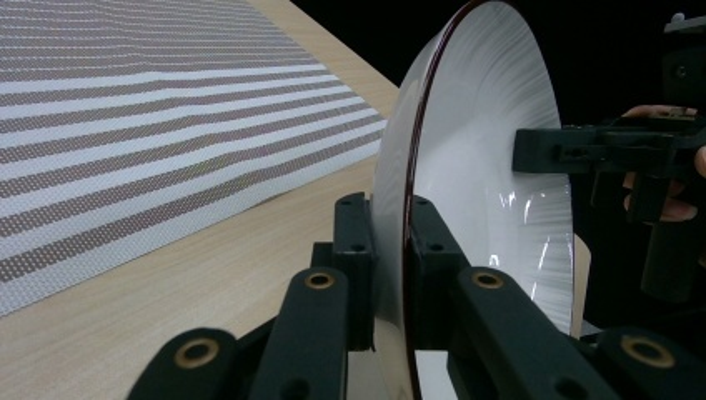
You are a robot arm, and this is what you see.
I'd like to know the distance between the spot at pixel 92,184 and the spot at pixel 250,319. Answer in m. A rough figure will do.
0.12 m
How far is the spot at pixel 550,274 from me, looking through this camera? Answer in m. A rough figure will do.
0.20 m
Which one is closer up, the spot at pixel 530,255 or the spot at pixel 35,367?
the spot at pixel 35,367
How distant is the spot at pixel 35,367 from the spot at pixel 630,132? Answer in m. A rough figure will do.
0.30 m
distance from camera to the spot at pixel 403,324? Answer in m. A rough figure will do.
0.07 m
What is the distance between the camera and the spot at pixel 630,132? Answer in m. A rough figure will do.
0.20 m
